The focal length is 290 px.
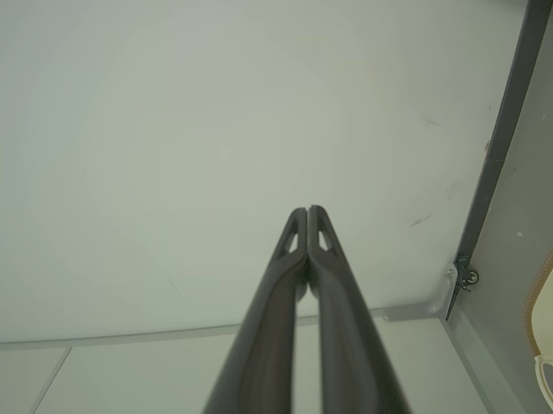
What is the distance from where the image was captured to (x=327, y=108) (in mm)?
550

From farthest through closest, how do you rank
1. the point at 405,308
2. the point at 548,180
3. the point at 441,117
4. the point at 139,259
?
the point at 405,308, the point at 139,259, the point at 441,117, the point at 548,180

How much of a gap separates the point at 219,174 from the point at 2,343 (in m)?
0.90

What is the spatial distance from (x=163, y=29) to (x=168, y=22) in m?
0.01

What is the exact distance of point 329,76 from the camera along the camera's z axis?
521 mm

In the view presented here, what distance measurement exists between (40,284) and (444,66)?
104.4cm

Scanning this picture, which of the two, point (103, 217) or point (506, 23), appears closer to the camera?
point (506, 23)

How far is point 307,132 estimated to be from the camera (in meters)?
0.57

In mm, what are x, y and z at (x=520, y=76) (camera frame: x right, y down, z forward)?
(438, -237, 489)

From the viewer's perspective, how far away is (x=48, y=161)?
573mm

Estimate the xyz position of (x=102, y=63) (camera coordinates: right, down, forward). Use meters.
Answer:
(-0.281, -0.233, 0.492)

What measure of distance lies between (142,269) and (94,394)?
1.202 ft

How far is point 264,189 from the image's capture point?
62.9 cm

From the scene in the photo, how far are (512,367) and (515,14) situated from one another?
701 millimetres

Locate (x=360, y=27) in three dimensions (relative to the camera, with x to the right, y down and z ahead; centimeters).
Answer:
(14.1, -30.0, 48.5)

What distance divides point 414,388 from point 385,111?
710 mm

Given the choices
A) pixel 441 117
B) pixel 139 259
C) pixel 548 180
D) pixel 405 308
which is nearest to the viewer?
pixel 548 180

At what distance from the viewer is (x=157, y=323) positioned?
844 millimetres

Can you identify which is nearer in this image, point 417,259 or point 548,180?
point 548,180

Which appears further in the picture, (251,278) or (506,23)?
(251,278)

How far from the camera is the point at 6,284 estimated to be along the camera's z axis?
740mm

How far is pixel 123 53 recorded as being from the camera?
0.49m

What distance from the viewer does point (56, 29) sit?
18.29 inches
